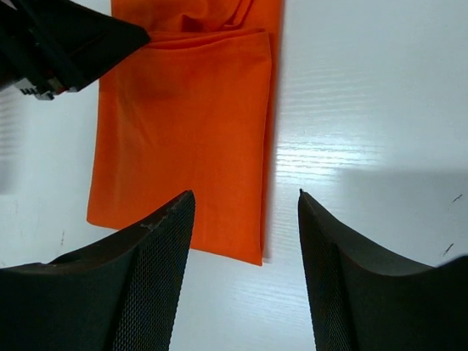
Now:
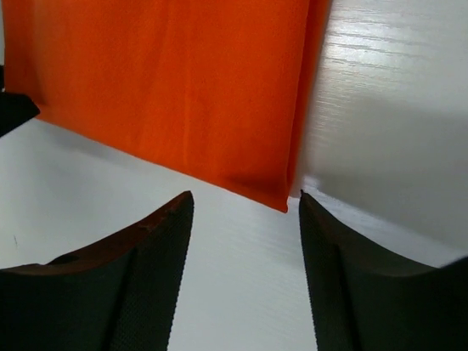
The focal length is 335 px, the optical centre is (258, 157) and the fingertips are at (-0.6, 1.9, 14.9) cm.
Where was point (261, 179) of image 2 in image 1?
[244, 245]
